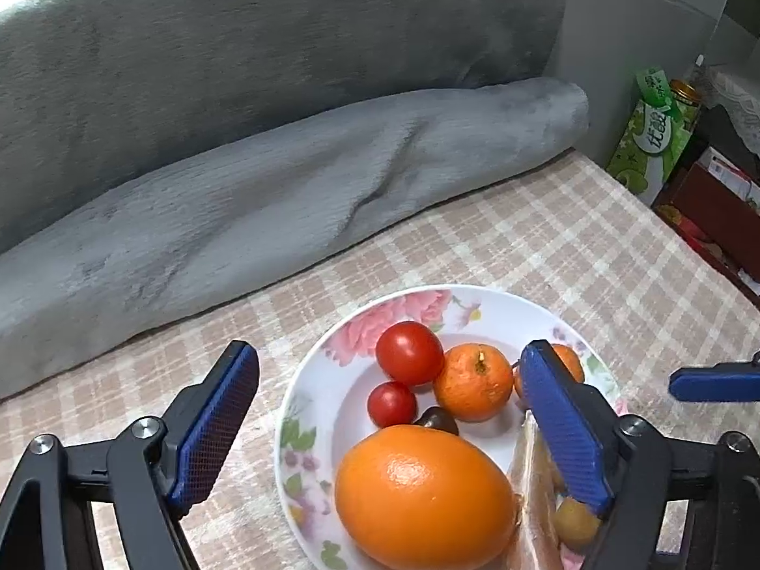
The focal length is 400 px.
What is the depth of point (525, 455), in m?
0.15
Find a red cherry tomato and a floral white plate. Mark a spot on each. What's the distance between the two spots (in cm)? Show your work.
Red cherry tomato: at (391, 403), depth ≈ 18.0 cm
Floral white plate: at (323, 409), depth ≈ 17.5 cm
Difference in the image plane ≈ 3.2 cm
Depth difference = 18.0 - 17.5 = 0.5 cm
Distance = sqrt(difference in the image plane^2 + depth difference^2) = sqrt(3.2^2 + 0.5^2) = 3.2 cm
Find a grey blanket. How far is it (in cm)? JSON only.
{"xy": [138, 139], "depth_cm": 19.1}
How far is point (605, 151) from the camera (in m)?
0.65
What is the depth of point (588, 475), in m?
0.07
